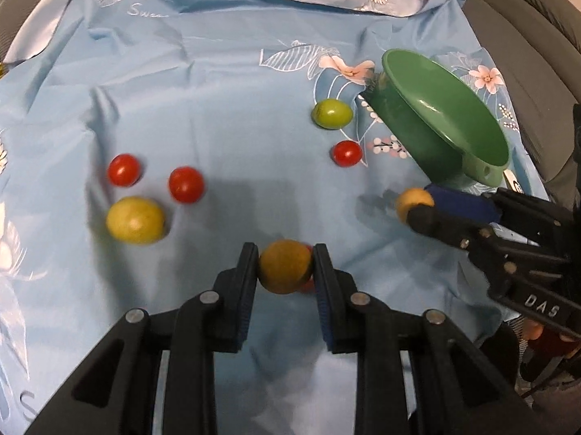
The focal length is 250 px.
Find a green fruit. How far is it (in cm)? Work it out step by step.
Location: (331, 114)
Edge pixels: (332, 98), (332, 130)
Size in pixels = 130 - 98 = 32 px
Actual size: about 3.3 cm
Distance = focal length * actual size / size in pixels = 250 * 3.3 / 32 = 25.8 cm
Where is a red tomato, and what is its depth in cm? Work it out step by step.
Location: (346, 154)
Edge pixels: (340, 141), (352, 166)
Size in pixels = sqrt((352 - 340)^2 + (166 - 141)^2) = 28 px
Actual size: about 2.6 cm
Distance = focal length * actual size / size in pixels = 250 * 2.6 / 28 = 23.2 cm
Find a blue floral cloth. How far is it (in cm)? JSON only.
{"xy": [214, 93], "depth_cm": 25.2}
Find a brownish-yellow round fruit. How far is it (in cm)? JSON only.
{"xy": [285, 265], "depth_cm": 10.4}
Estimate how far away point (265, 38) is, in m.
0.35
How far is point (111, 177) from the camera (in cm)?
16.1
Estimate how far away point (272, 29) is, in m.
0.37
